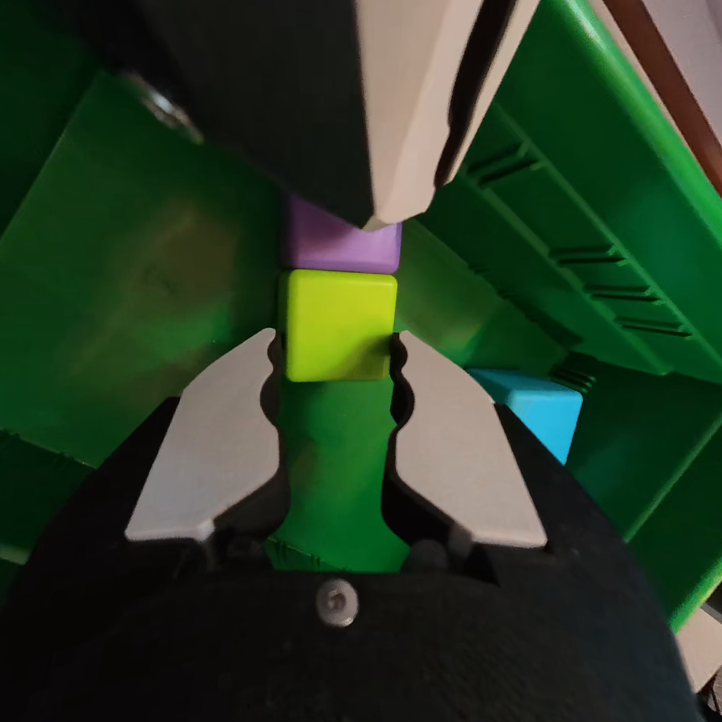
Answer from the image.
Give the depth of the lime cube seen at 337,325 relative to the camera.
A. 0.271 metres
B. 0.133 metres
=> B. 0.133 metres
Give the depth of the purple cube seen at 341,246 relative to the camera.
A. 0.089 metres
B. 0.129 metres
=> B. 0.129 metres
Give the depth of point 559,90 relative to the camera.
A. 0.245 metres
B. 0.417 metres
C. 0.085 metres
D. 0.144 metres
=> C. 0.085 metres
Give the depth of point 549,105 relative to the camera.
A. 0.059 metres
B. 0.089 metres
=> B. 0.089 metres
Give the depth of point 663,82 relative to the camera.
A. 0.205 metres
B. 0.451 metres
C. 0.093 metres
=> A. 0.205 metres
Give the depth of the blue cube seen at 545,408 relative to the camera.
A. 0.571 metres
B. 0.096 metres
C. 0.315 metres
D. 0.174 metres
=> D. 0.174 metres
